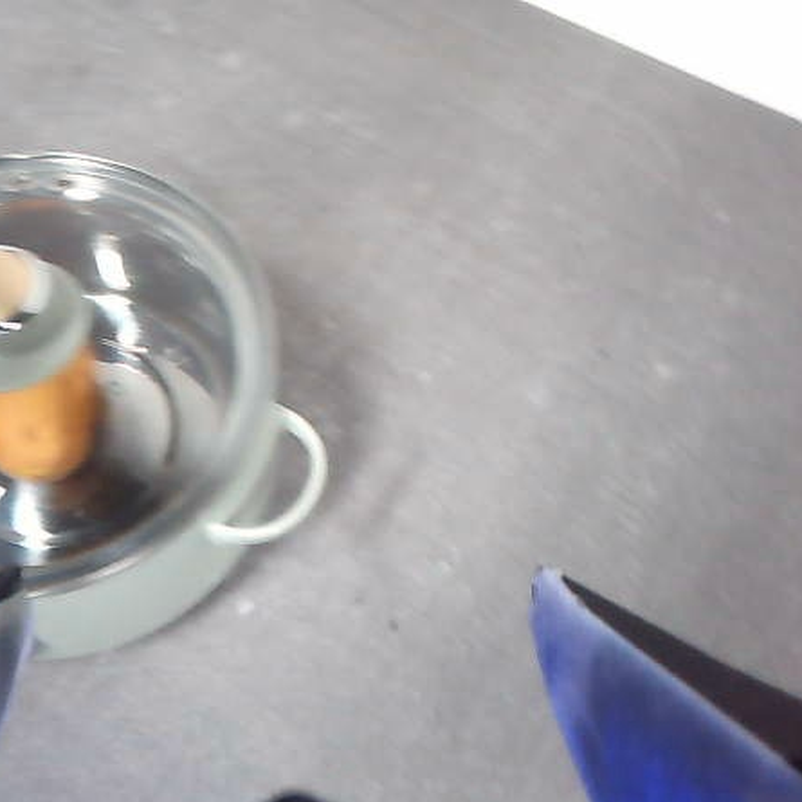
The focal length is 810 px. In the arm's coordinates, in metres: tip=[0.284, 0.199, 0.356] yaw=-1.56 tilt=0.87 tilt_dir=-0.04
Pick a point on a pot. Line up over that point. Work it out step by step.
Pot: pixel (127, 604)
Spot straight below the gripper: (236, 781)
Error right in the image: about -0.055 m
Error up in the image: about 0.067 m
Image right, in the arm's axes = (cos(yaw), sin(yaw)) = (cos(-1.56), sin(-1.56)) = (0.011, -1.000)
Image up, in the arm's axes = (-sin(yaw), cos(yaw)) = (1.000, 0.011)
Move = error right * image right + error up * image up = -0.055 * (0.011, -1.000) + 0.067 * (1.000, 0.011) = (0.066, 0.056) m
Target = tip + move = (0.284, 0.199) + (0.066, 0.056) = (0.350, 0.255) m
Length of the move = sqrt(0.066^2 + 0.056^2) = 0.087 m
Lined up before the move (within 0.02 m)? 0.087 >= 0.02, so no
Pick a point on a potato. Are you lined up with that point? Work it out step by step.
Potato: pixel (36, 424)
Spot straight below the gripper: (236, 781)
Error right in the image: about -0.107 m
Error up in the image: about 0.154 m
Image right, in the arm's axes = (cos(yaw), sin(yaw)) = (cos(-1.56), sin(-1.56)) = (0.011, -1.000)
Image up, in the arm's axes = (-sin(yaw), cos(yaw)) = (1.000, 0.011)
Move = error right * image right + error up * image up = -0.107 * (0.011, -1.000) + 0.154 * (1.000, 0.011) = (0.153, 0.109) m
Target = tip + move = (0.284, 0.199) + (0.153, 0.109) = (0.437, 0.308) m
Length of the move = sqrt(0.153^2 + 0.109^2) = 0.188 m
Lined up (within 0.02 m)? 0.188 >= 0.02, so no
